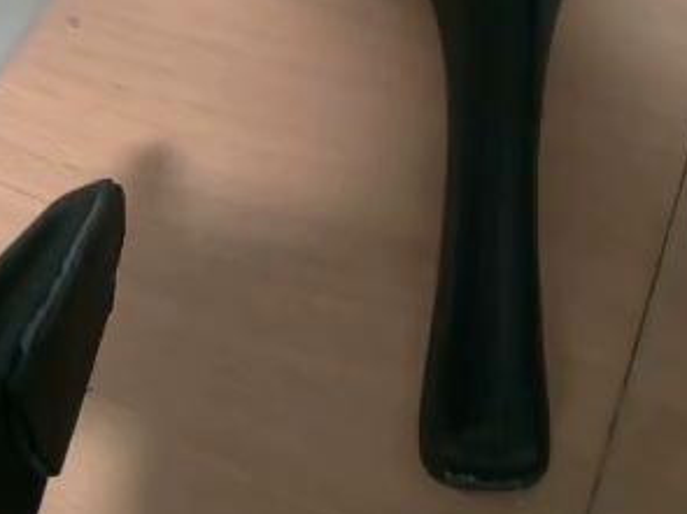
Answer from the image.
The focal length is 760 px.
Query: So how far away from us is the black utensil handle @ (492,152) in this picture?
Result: 13.1 cm
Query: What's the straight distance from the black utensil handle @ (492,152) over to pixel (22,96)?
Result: 9.0 cm
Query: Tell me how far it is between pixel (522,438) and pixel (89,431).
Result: 7.1 cm
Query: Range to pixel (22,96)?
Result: 14.6 cm
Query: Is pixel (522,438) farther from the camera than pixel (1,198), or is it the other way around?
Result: pixel (1,198)
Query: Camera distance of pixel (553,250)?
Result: 13.3 cm
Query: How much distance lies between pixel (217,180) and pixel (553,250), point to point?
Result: 6.1 cm
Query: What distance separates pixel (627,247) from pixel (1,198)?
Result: 11.3 cm
